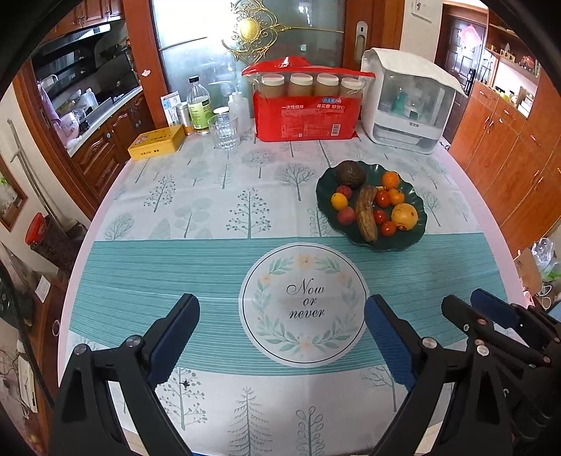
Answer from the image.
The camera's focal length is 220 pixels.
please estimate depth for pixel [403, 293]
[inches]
12.3
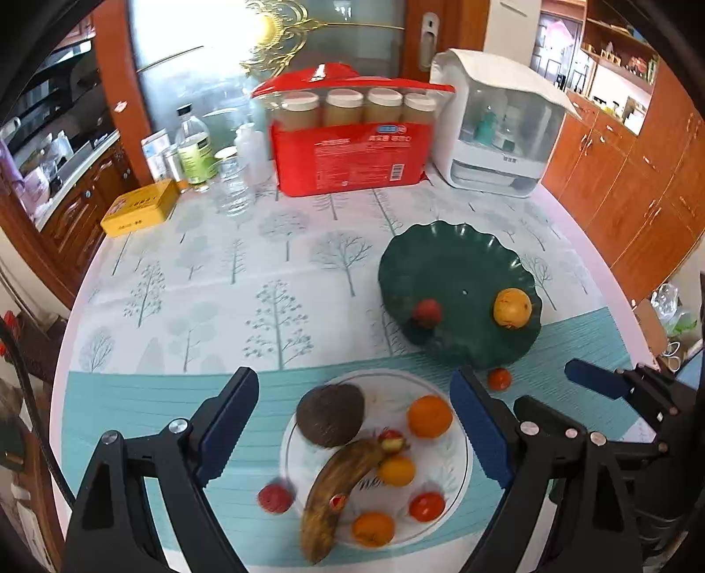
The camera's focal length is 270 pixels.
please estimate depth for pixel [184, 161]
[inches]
16.8
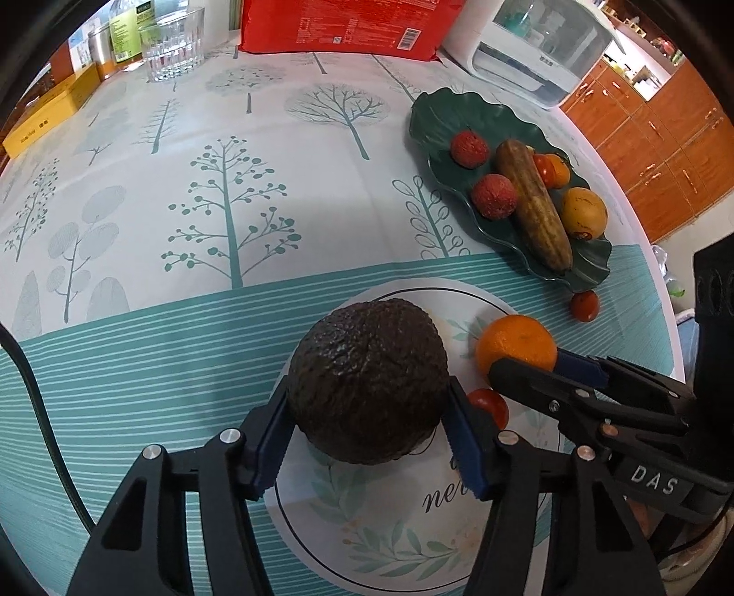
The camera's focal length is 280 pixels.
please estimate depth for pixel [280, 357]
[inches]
5.2
